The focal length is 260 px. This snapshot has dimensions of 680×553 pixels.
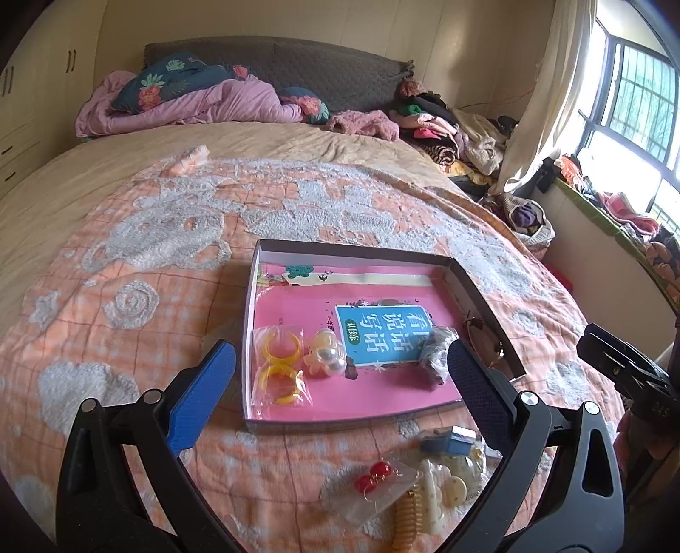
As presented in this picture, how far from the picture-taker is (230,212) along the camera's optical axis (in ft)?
1.378

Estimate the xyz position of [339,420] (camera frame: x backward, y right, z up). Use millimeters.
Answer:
(-171, 0, -109)

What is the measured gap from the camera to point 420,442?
0.201m

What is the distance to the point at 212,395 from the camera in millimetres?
81

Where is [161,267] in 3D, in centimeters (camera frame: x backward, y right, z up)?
(-28.2, -23.0, 0.5)

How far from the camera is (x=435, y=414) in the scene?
224mm

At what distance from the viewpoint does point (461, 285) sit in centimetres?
37.4

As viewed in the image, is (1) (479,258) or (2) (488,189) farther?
(2) (488,189)

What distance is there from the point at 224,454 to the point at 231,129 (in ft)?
3.944

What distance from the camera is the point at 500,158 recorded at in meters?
1.407

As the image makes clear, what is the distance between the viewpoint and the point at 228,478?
141 mm

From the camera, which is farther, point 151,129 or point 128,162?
point 151,129

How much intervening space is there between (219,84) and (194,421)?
59.57 inches

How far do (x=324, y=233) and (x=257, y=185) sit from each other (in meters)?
0.222

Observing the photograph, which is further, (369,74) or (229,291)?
(369,74)

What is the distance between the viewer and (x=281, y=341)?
24.1cm

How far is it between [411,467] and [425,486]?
23 millimetres

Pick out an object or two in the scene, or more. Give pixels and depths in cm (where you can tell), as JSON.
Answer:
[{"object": "pearl hair clip", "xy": [327, 360], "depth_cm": 21.7}, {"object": "shallow box", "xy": [251, 323]}, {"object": "window", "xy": [629, 94]}]
